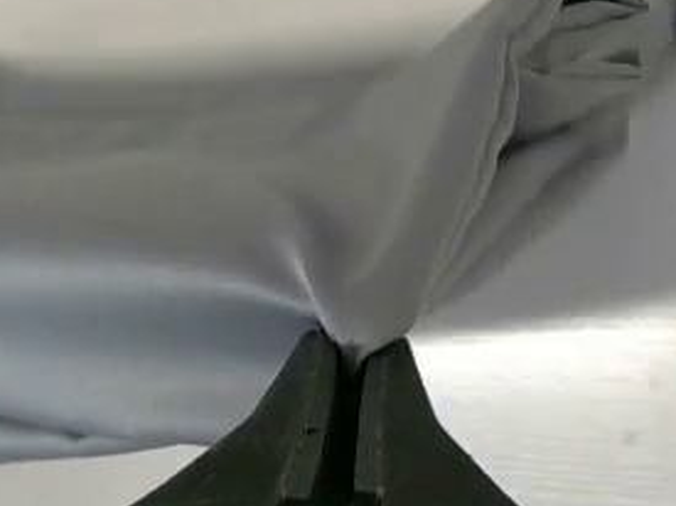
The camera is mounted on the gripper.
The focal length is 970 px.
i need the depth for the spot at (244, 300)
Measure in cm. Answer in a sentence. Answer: The z-distance from the camera to the spot at (244, 300) is 16.1 centimeters.
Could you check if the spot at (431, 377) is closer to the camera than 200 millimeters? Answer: No.
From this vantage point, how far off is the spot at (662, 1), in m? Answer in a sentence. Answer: The spot at (662, 1) lies at roughly 0.346 meters from the camera.
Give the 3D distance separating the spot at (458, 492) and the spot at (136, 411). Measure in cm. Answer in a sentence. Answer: The distance from the spot at (458, 492) to the spot at (136, 411) is 11.1 centimeters.
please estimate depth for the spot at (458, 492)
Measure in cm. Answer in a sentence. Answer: Relative to the camera, the spot at (458, 492) sits at a depth of 8.5 centimeters.
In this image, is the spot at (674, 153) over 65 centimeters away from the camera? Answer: No.
